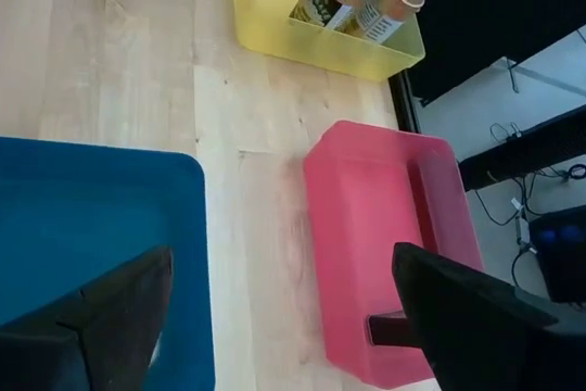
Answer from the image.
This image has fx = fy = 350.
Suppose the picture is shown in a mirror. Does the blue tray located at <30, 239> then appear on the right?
yes
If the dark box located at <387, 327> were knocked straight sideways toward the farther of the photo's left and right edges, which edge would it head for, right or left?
left
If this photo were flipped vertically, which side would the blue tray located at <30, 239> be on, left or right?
left
